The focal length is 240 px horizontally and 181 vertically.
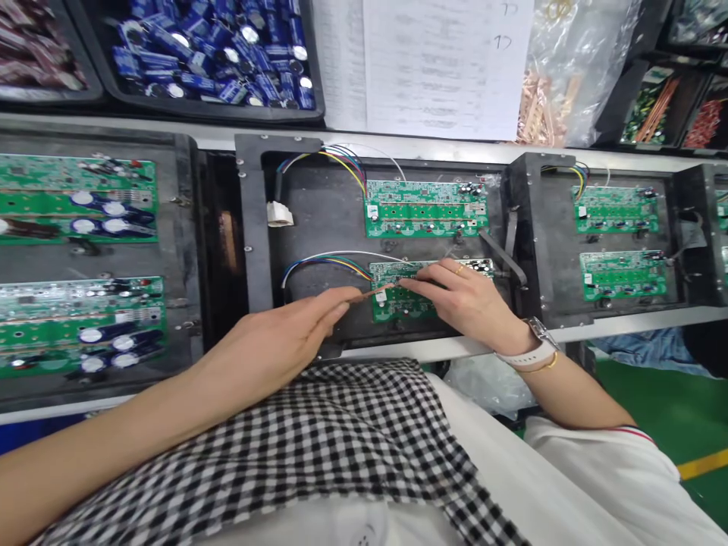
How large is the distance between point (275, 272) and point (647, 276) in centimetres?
54.2

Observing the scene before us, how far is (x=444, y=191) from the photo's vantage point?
0.29 meters

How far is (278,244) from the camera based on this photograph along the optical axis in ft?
0.98

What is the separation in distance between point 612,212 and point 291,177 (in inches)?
18.06

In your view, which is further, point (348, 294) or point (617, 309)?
point (617, 309)

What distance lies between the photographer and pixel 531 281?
25.7cm

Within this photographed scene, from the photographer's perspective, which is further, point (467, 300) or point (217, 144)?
point (217, 144)

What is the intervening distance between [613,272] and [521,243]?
0.19m

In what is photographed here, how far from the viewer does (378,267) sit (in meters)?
0.29

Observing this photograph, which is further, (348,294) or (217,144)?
(217,144)

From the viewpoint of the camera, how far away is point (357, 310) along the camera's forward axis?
0.960 ft

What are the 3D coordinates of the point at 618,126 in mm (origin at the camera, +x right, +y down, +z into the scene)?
(360, -282, 263)

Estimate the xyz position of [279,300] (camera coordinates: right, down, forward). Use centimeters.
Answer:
(-8.8, 4.0, 29.2)

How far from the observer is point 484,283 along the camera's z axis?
217mm

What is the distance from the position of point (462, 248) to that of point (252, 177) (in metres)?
0.24

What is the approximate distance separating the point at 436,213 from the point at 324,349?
0.800 ft

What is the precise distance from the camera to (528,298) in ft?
0.86

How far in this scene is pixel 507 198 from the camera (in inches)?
11.14

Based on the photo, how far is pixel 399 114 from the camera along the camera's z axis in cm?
31.1

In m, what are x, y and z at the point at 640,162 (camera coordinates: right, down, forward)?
(0.432, -0.235, 0.282)

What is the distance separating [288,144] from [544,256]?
317 mm
